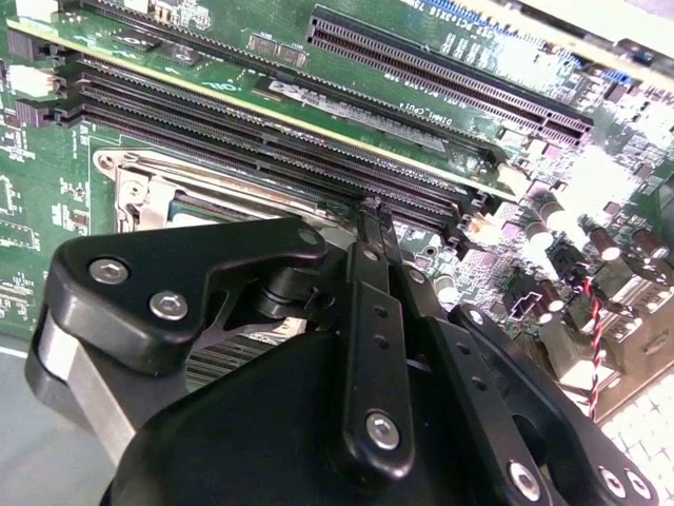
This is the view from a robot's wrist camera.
<question>60 mm — is the spot at pixel (106, 101) closer than that to the camera?
A: Yes
B: No</question>
<answer>B</answer>
<question>How far away does the spot at pixel (142, 194) sit from the point where this was shot?
A: 316 mm
B: 151 mm
C: 661 mm
D: 72 mm</question>
<answer>B</answer>
<question>Which one is deeper in the image, the spot at pixel (600, 487) or the spot at pixel (479, 111)?
A: the spot at pixel (479, 111)
B: the spot at pixel (600, 487)</question>
<answer>A</answer>
<question>What's the distance to the spot at pixel (416, 363) from the camera position?
A: 170 mm
B: 93 mm</question>
<answer>B</answer>
<question>Ranking the spot at pixel (450, 396) and the spot at pixel (172, 66) by distance from the camera, which comes out farther?
A: the spot at pixel (450, 396)
B: the spot at pixel (172, 66)</question>
<answer>B</answer>
